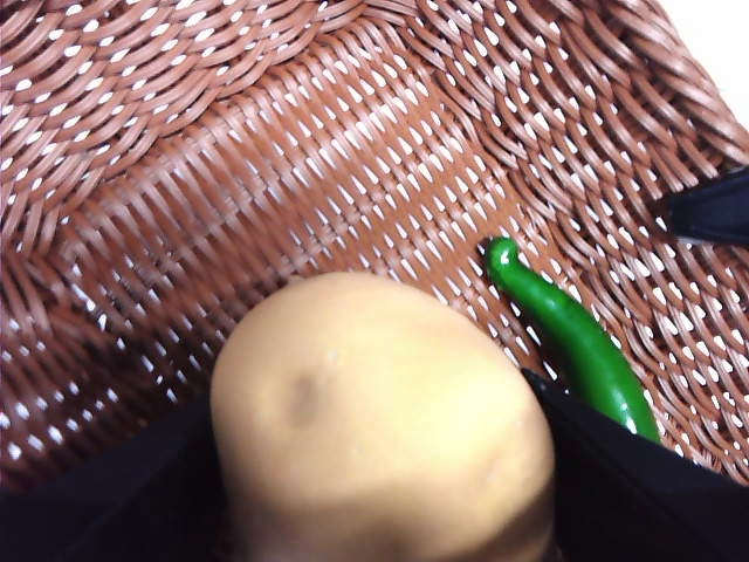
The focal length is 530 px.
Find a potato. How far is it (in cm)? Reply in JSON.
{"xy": [383, 436], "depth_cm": 8.0}
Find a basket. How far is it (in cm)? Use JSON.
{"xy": [204, 151], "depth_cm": 17.4}
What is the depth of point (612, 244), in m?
0.19
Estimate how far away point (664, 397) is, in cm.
19.8
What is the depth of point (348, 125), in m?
0.18
